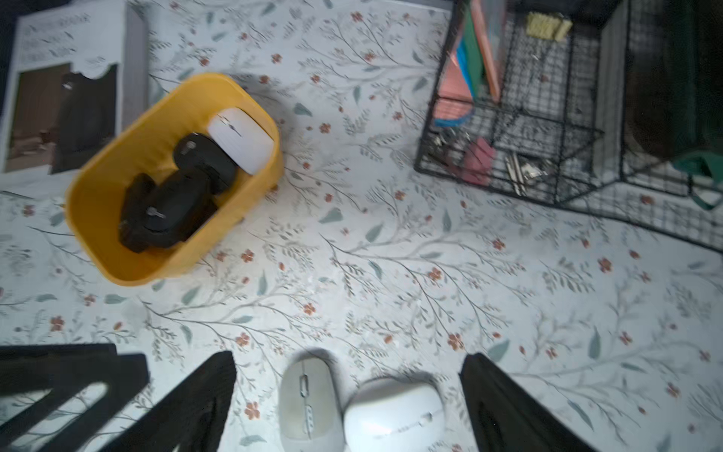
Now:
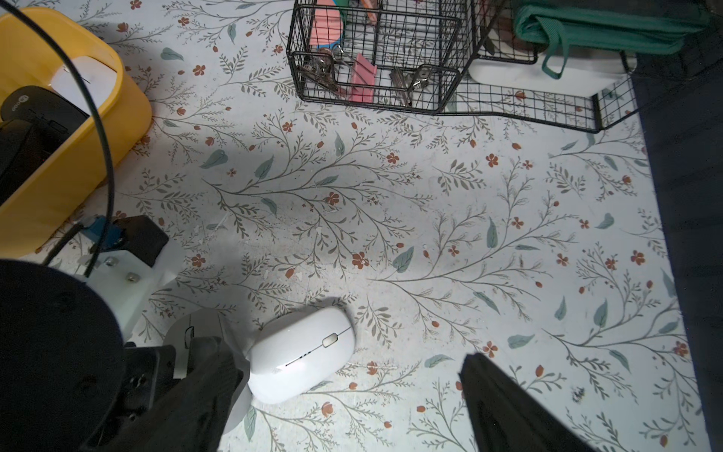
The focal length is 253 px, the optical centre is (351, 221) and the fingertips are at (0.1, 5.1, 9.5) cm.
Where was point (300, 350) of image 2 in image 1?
[398, 422]
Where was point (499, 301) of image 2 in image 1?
[594, 417]
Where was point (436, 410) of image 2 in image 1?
out of view
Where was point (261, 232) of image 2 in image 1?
[366, 293]
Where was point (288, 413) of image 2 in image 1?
out of view
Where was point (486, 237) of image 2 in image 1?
[588, 346]
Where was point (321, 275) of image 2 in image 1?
[416, 347]
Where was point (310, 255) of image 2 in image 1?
[408, 326]
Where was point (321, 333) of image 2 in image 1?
[417, 410]
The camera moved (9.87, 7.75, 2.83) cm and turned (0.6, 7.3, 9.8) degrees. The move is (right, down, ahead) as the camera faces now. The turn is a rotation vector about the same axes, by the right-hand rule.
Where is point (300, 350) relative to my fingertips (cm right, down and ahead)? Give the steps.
Same point in image 1: (398, 422)
Lens distortion: small
With the camera's turn undone = (398, 422) rotated by (-0.6, -7.3, -9.8) degrees = (399, 413)
Shift in x = 399 - 300 = 99 px
Pixels from centre = 399 - 351 = 48 px
Depth = (focal length × move right - pixels from centre × move ahead) / shift = (253 × 9.87 - 48 × 2.83) / 99 = (2497.11 - 135.84) / 99 = 2361.27 / 99 = 23.9 cm
Right of the camera ≈ -4.8 cm
Down from the camera ≈ 11.2 cm
Offset = (right, down, depth) - fingertips = (-4.8, 11.2, 23.9) - (0.1, 5.1, 9.5) = (-4.9, 6.1, 14.4) cm
Between the fingers? no
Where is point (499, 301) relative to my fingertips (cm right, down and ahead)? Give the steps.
Same point in image 1: (594, 417)
Lens distortion: small
With the camera's turn undone = (594, 417) rotated by (-0.6, -7.3, -9.8) degrees = (566, 362)
Shift in x = 566 - 499 = 67 px
Pixels from centre = 566 - 351 = 215 px
Depth = (focal length × move right - pixels from centre × move ahead) / shift = (253 × 9.87 - 215 × 2.83) / 67 = (2497.11 - 608.45) / 67 = 1888.66 / 67 = 28.2 cm
Right of the camera ≈ 16.5 cm
Down from the camera ≈ 8.3 cm
Offset = (right, down, depth) - fingertips = (16.5, 8.3, 28.2) - (0.1, 5.1, 9.5) = (16.4, 3.2, 18.7) cm
Between the fingers? no
